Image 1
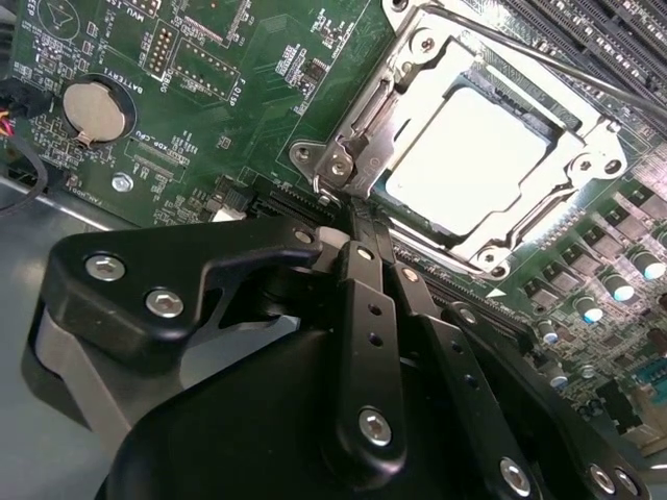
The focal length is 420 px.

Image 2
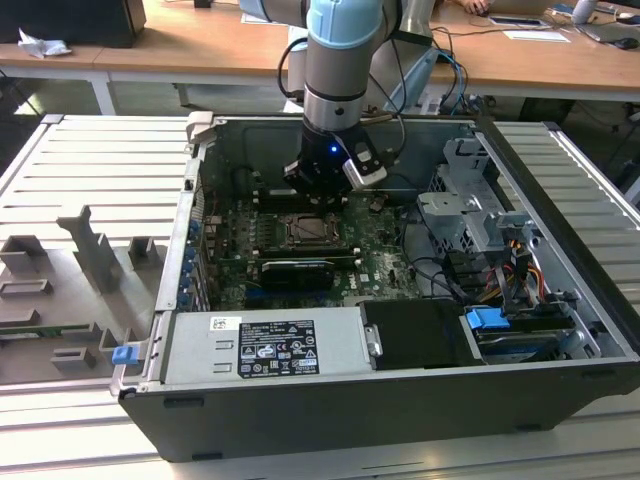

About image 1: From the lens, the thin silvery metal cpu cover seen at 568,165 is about 13.9 cm away.
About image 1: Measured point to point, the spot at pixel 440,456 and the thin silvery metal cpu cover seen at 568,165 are 11.2 cm apart.
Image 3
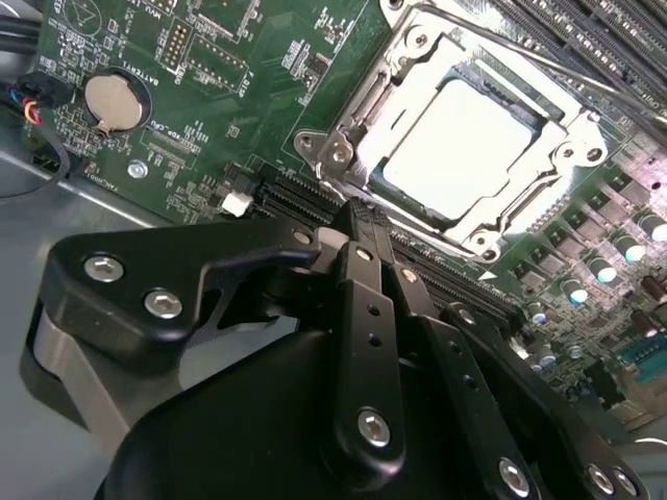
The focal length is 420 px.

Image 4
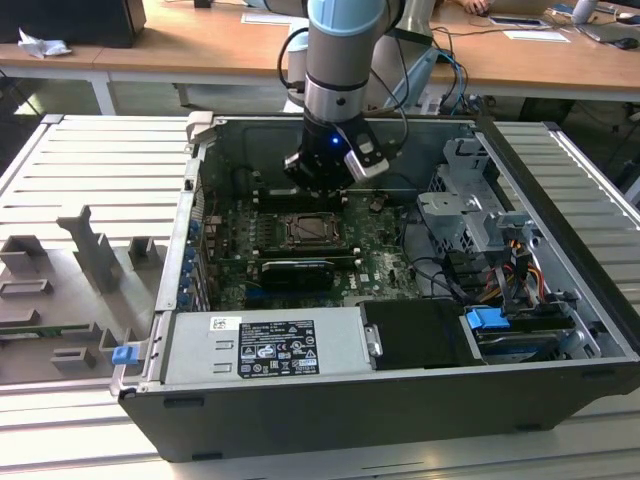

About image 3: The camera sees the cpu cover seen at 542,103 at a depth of 14.5 cm.
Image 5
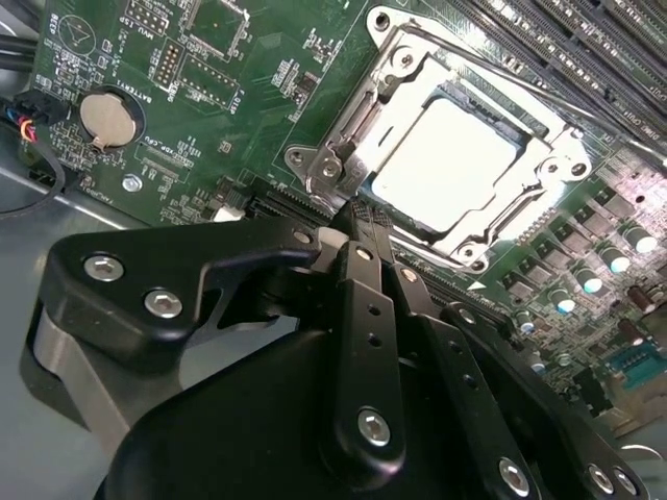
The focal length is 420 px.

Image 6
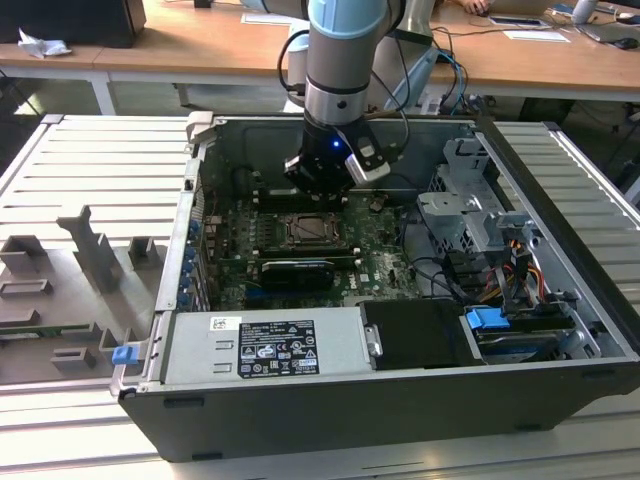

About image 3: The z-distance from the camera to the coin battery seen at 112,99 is 14.5 cm.
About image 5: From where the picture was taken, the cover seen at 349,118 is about 14.7 cm away.
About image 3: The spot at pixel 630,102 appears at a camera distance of 14.3 cm.
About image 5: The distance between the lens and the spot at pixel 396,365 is 7.9 cm.
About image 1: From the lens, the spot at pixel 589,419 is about 22.0 cm away.
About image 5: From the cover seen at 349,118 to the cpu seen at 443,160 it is 3.7 cm.
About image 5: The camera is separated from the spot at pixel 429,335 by 9.4 cm.
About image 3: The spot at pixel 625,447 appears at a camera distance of 19.7 cm.
